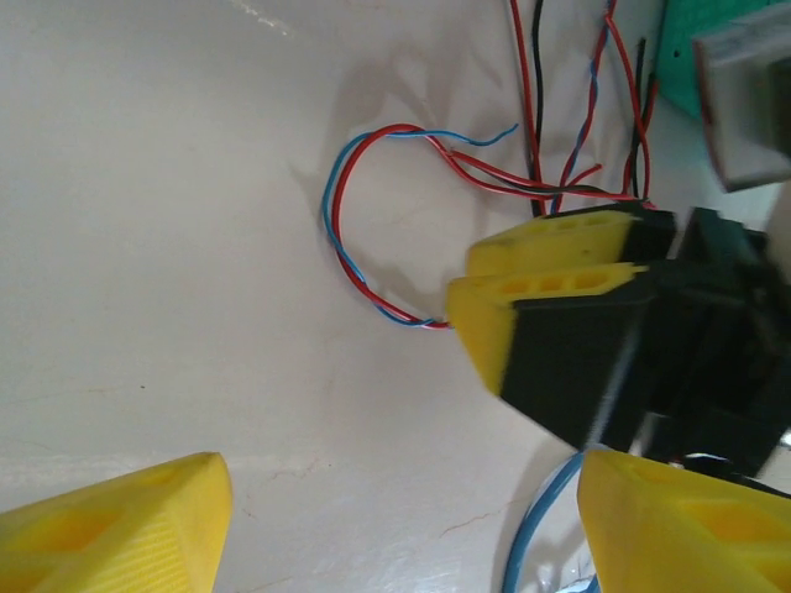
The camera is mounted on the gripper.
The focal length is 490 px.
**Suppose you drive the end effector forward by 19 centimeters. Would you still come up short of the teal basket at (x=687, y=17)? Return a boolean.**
True

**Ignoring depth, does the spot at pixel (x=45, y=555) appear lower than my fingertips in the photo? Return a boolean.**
True.

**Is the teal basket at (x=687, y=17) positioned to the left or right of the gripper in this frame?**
Right.

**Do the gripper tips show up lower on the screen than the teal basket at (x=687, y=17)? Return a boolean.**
True.

